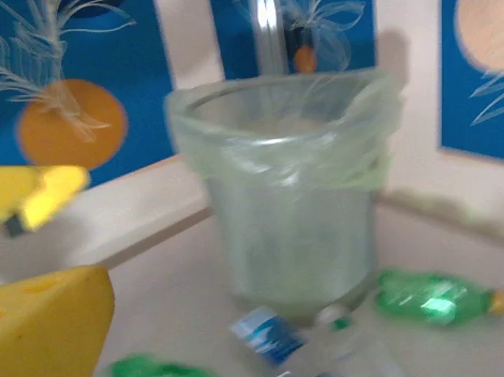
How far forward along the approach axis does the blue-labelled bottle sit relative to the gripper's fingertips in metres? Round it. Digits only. 0.24
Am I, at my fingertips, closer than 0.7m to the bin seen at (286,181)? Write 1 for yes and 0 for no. 1
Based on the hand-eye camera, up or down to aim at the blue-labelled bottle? down
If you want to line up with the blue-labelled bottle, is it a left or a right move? left
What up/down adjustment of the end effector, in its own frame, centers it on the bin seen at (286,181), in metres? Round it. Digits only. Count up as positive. -0.17
